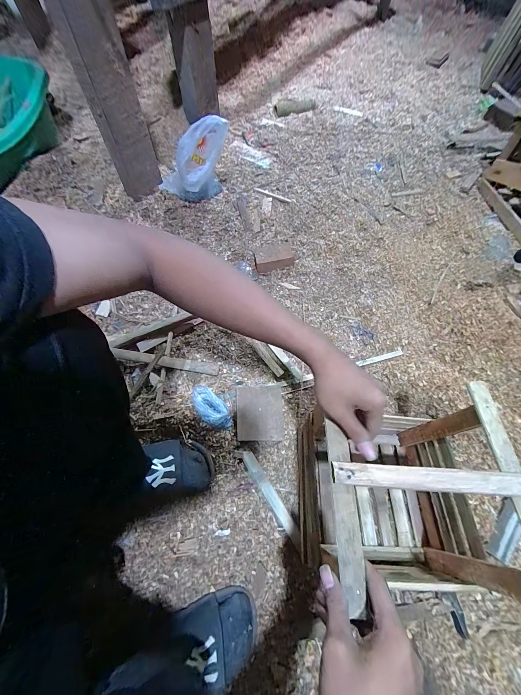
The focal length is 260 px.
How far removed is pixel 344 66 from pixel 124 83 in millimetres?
1145

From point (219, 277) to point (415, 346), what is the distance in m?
0.597

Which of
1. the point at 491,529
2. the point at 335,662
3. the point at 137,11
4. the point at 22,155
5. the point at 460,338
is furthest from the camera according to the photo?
the point at 137,11

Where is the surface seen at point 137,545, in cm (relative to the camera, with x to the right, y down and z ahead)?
(-23.9, 38.3, 49.9)

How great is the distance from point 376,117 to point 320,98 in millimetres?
262

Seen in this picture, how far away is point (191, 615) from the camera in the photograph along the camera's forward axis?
0.447 m

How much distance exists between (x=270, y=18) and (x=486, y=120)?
3.425 feet

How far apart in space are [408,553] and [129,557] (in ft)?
1.714

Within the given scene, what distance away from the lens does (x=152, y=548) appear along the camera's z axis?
1.641ft

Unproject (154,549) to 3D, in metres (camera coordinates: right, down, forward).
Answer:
(-0.205, 0.392, 0.499)

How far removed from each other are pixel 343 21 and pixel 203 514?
85.06 inches

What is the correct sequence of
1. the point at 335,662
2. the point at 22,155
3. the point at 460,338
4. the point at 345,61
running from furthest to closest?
the point at 345,61 > the point at 22,155 > the point at 460,338 > the point at 335,662

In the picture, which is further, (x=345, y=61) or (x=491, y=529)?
(x=345, y=61)

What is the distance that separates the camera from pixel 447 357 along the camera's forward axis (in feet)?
2.094

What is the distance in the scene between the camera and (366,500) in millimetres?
529

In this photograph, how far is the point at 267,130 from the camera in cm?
106.6

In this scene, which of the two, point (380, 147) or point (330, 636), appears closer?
point (330, 636)

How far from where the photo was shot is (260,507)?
51.9 centimetres

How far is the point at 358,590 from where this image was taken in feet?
0.861

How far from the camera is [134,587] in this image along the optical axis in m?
0.465

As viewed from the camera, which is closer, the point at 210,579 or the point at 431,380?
the point at 210,579

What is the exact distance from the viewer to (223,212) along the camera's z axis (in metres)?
0.880

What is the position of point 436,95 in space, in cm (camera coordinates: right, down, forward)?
(82.6, -118.3, 120.9)
